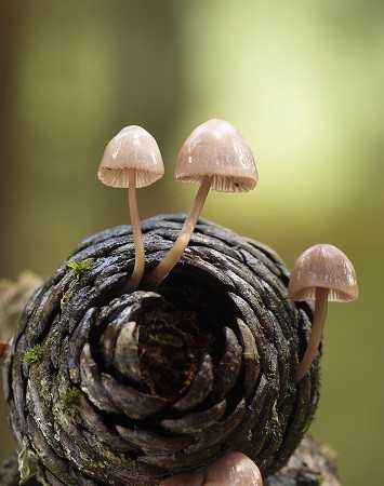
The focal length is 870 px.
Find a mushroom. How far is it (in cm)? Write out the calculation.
Pixel: (209, 171)
Edge pixels: (157, 283), (230, 125)
Apparent size = sqrt((230 - 157)^2 + (283 - 125)^2) = 174 px
Physical size ≈ 2.2 cm
Depth = focal length * physical size / apparent size = 870 * 2.2 / 174 = 11.0 cm
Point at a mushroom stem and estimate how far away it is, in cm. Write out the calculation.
Pixel: (135, 233)
Edge pixels: (132, 169), (136, 287)
Apparent size = sqrt((136 - 132)^2 + (287 - 169)^2) = 118 px
Physical size ≈ 1.6 cm
Depth = focal length * physical size / apparent size = 870 * 1.6 / 118 = 11.8 cm
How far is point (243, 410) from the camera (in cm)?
11.0
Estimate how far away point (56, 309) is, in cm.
11.7
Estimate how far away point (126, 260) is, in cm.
11.5
